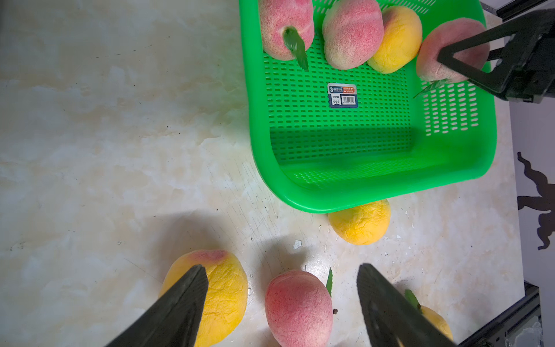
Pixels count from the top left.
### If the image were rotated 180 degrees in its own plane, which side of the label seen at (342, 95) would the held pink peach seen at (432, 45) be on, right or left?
left

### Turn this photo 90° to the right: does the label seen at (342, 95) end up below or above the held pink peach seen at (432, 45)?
above

